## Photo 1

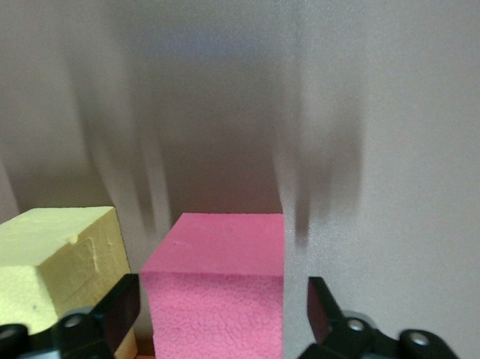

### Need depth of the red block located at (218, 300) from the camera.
About 11.8cm

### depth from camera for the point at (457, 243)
About 16.2cm

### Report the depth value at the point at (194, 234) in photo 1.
About 14.8cm

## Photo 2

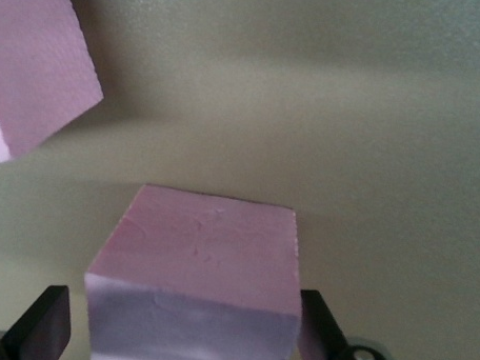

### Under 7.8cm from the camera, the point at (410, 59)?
No

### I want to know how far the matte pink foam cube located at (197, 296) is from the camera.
About 11.7cm

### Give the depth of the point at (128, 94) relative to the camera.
About 15.2cm

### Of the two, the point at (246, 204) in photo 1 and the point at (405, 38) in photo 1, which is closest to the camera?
The point at (405, 38) in photo 1

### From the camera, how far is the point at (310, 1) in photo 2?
About 13.3cm

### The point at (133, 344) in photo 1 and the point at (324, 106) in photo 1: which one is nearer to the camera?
The point at (324, 106) in photo 1

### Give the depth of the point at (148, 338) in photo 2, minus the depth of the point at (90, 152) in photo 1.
-4.6cm

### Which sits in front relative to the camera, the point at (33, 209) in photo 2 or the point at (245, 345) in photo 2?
The point at (245, 345) in photo 2

